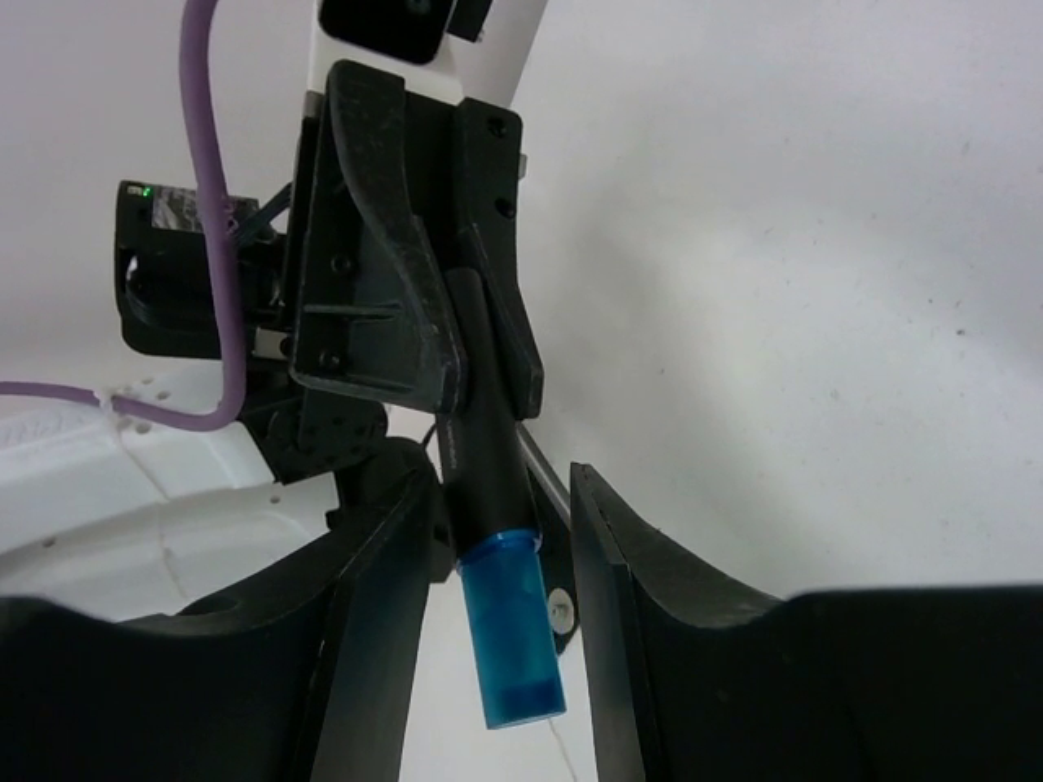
- the blue cap length estimate: 34 millimetres.
- width of the blue cap in scene: 15 millimetres.
- the blue cap depth: 117 millimetres.
